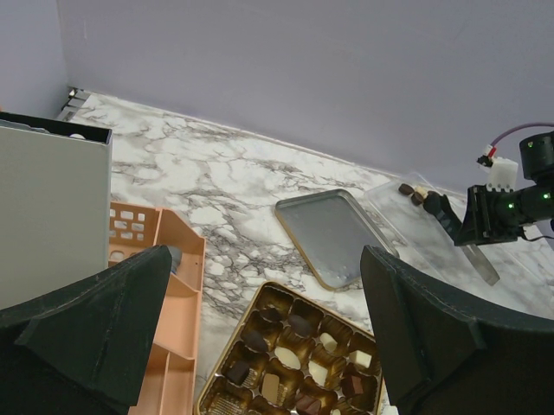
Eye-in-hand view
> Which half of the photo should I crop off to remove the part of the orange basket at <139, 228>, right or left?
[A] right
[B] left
B
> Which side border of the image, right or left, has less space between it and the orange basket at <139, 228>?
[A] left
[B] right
A
